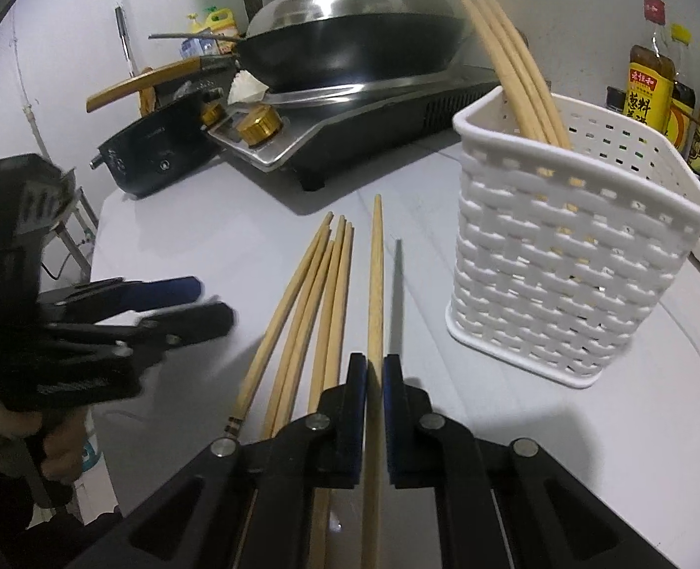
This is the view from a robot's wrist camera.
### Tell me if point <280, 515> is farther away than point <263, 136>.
no

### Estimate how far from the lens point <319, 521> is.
0.105 m

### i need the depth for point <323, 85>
0.288 m

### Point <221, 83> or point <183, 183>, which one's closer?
point <183, 183>

